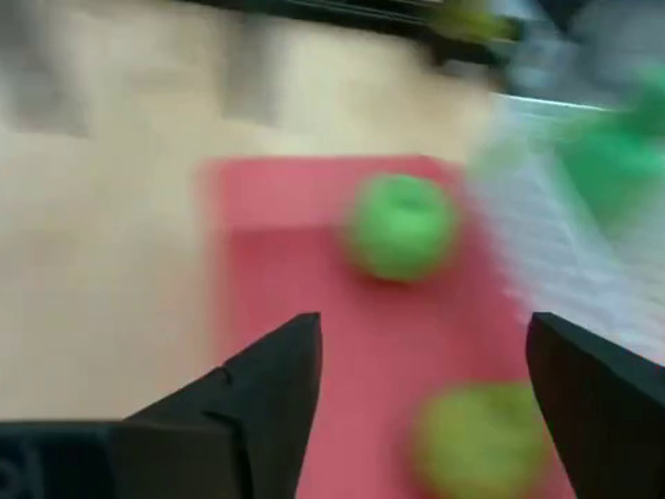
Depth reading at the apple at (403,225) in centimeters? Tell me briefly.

Estimated at 29.6 cm.

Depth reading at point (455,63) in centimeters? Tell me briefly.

Estimated at 53.3 cm.

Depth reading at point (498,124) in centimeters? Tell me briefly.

Estimated at 32.5 cm.

